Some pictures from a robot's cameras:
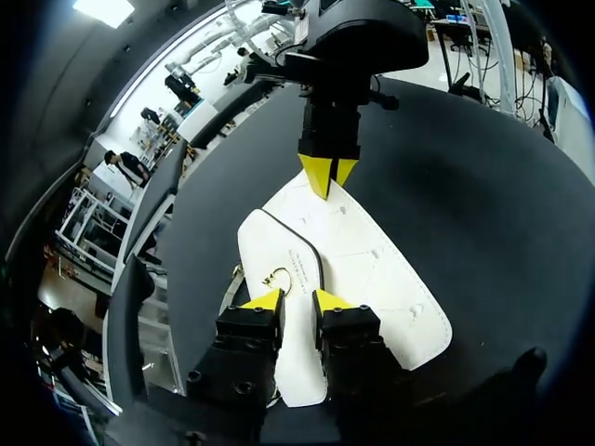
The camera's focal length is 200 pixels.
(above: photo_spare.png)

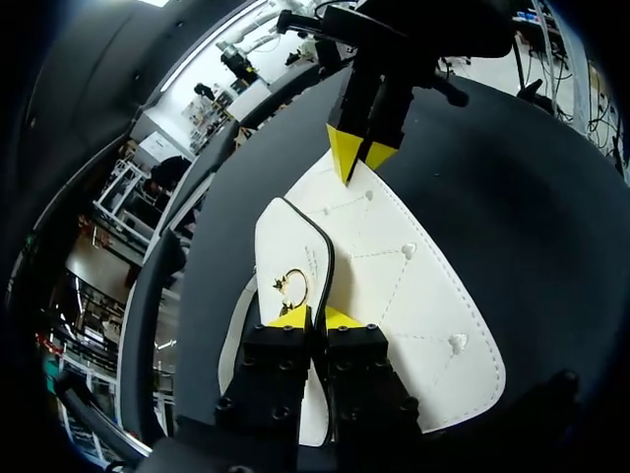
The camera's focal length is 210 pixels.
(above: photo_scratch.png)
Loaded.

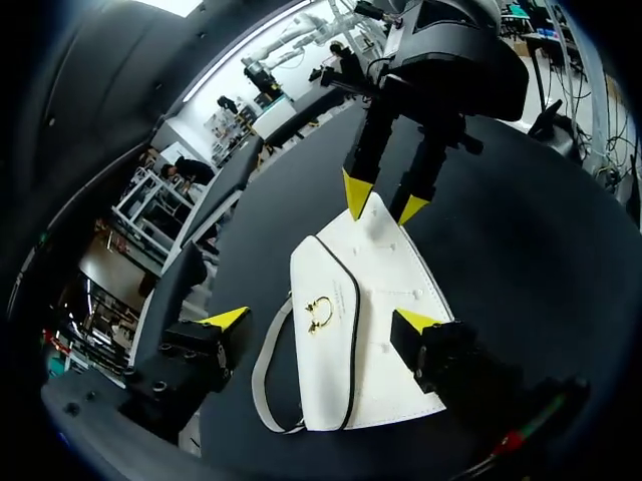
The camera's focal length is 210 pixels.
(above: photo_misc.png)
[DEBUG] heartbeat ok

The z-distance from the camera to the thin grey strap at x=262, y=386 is 219 mm.
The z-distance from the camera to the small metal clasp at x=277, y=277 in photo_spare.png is 154 mm.
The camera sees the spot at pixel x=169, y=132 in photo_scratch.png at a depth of 4069 mm.
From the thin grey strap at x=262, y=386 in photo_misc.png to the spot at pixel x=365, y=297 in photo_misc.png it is 194 mm.
